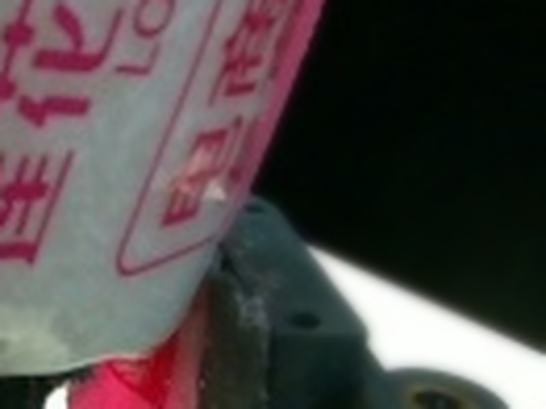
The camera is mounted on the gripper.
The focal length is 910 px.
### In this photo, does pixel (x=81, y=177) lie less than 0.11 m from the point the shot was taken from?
yes

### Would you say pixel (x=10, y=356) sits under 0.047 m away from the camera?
no

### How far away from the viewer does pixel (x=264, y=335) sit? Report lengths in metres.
0.076 m

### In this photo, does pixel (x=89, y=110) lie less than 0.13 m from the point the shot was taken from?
yes

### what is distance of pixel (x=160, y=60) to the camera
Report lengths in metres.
0.063 m

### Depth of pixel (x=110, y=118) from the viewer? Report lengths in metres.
0.062 m

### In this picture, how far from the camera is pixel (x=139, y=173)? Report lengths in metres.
0.067 m

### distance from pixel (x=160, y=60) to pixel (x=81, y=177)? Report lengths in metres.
0.010 m

